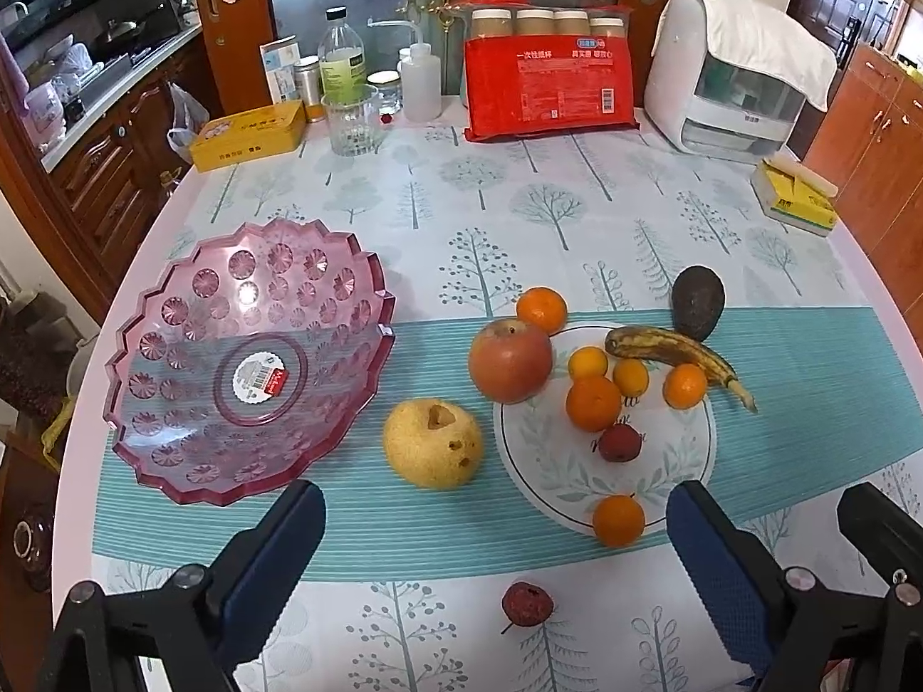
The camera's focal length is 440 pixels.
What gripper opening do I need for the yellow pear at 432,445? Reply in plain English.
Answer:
Around 70 millimeters across.
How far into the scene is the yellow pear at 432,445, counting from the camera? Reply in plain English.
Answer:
The camera is 283 millimeters from the yellow pear at 432,445.
